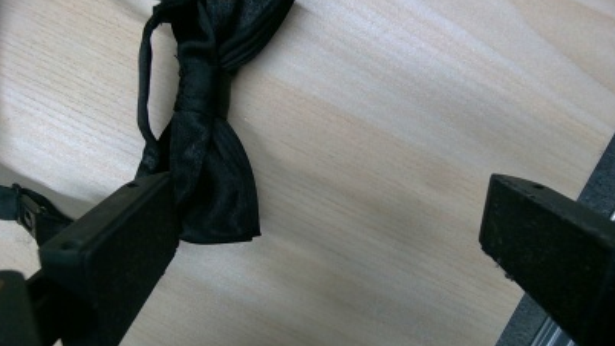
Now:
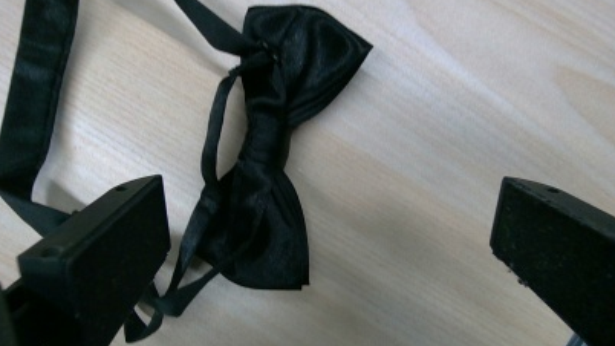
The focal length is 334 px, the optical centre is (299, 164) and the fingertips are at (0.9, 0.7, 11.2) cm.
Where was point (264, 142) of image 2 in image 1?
[197, 89]
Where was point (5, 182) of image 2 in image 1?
out of view
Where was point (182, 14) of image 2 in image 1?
out of view
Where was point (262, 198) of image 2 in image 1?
[200, 148]
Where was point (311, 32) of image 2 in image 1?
out of view
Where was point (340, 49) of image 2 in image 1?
out of view
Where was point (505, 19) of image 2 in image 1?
out of view
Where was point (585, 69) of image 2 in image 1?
out of view
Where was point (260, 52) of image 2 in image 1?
out of view
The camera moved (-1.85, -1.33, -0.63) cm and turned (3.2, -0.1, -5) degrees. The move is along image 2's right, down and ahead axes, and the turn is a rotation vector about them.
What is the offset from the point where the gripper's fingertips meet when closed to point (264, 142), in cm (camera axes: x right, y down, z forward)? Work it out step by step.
Same point in image 1: (197, 89)
Lens distortion: small
Corrected for the turn = (197, 89) rotated by (-3.2, 0.1, 5) degrees = (205, 100)
Shift in x = 205 - 264 = -59 px
Pixels from centre = 205 - 299 = -94 px
Depth = (focal length × move right - pixels from centre × move ahead) / shift = (334 × (-1.85) - (-94) × (-0.63)) / (-59) = (-617.9 - 59.22) / (-59) = -677.12 / (-59) = 11.5 cm
Right of the camera = (x - centre x) × depth / focal length = (264 - 299) × 11.5 / 334 = -1.2 cm
Down from the camera = (y - centre y) × depth / focal length = (142 - 164) × 11.5 / 334 = -0.8 cm
Offset = (right, down, depth) - fingertips = (-1.2, -0.8, 11.5) - (0.9, 0.7, 11.2) = (-2.1, -1.5, 0.3) cm
Between the fingers? maybe
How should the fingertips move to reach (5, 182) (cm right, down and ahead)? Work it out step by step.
Same point in image 1: out of view, so can't triangulate
Estimated depth ≈ 13.2 cm
Right of the camera ≈ -11.8 cm
Down from the camera ≈ 0.7 cm
Offset = (right, down, depth) - fingertips = (-11.8, 0.7, 13.2) - (0.9, 0.7, 11.2) = (-12.7, 0.0, 2.0) cm
Between the fingers? no
